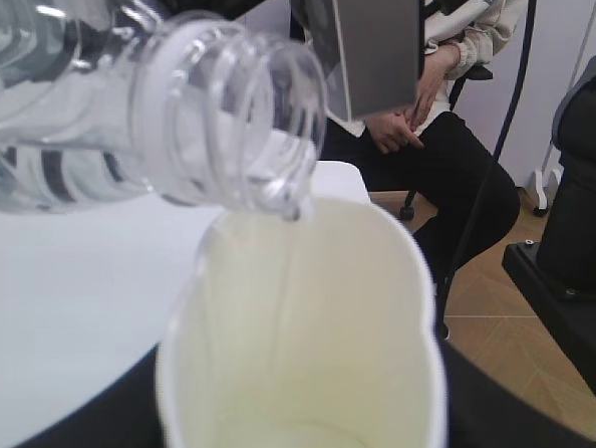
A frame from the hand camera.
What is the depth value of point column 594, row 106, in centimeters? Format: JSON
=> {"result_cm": 35.3}
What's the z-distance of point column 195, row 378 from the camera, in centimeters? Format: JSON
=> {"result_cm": 9.9}
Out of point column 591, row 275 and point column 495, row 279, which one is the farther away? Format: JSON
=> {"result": "point column 495, row 279"}
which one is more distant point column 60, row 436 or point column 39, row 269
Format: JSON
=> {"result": "point column 39, row 269"}
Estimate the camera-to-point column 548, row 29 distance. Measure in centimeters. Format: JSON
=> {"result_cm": 181.2}
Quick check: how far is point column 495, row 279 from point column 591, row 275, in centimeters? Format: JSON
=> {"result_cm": 124.3}
